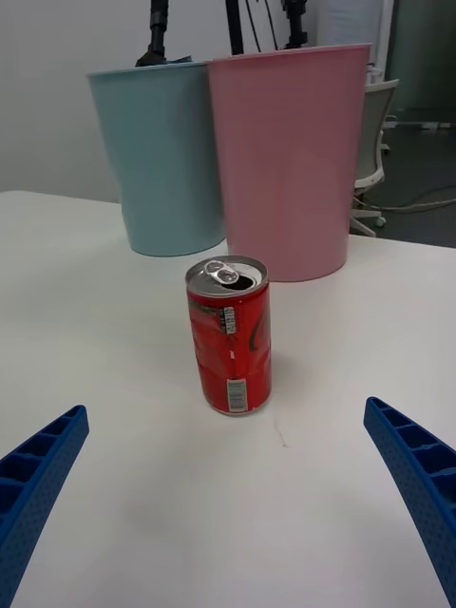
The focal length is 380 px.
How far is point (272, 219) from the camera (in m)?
0.39
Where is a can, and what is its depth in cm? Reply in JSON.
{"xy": [229, 334], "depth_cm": 22.7}
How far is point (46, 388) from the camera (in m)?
0.31
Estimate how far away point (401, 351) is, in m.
0.31
